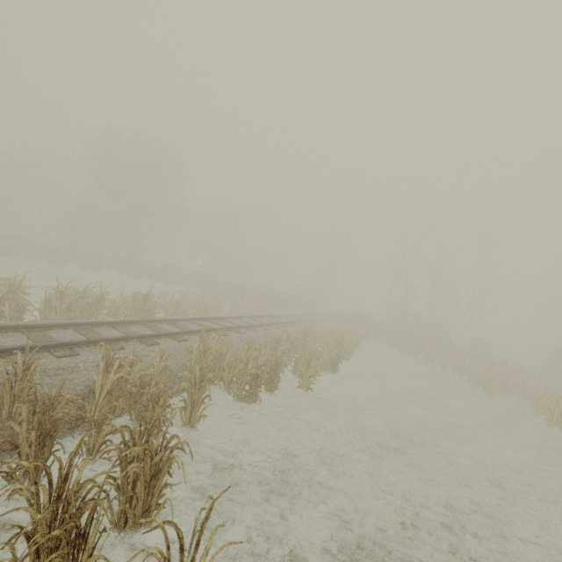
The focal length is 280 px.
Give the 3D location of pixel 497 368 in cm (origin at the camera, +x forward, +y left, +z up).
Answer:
(1739, -1340, -541)

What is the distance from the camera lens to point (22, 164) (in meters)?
34.5

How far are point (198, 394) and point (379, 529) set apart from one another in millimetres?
4510

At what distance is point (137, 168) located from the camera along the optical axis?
2977cm

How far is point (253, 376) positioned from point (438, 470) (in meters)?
5.79

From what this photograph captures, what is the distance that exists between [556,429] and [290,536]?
51.2ft

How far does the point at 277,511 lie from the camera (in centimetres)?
520

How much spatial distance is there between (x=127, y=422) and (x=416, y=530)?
6436mm

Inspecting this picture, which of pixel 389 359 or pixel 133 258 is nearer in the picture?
pixel 389 359

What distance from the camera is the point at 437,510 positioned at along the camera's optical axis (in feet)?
20.5

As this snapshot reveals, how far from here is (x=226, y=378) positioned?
8.73 metres

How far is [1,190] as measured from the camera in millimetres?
33844

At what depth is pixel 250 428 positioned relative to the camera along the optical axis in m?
7.72

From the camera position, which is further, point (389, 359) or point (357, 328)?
point (357, 328)

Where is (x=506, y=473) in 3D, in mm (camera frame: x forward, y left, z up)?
(8500, -6813, -5830)

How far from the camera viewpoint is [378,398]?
12.3 metres

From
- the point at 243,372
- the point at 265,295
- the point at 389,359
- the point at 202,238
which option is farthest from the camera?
the point at 202,238

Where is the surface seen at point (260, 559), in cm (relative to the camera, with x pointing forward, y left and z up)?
(426, 31, -422)

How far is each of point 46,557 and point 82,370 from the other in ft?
14.7

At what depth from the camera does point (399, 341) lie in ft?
74.2

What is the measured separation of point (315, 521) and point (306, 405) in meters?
4.77

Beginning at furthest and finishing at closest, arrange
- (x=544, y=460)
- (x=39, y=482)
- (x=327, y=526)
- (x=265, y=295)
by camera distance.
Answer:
(x=265, y=295), (x=544, y=460), (x=327, y=526), (x=39, y=482)

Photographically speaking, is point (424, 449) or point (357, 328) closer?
point (424, 449)
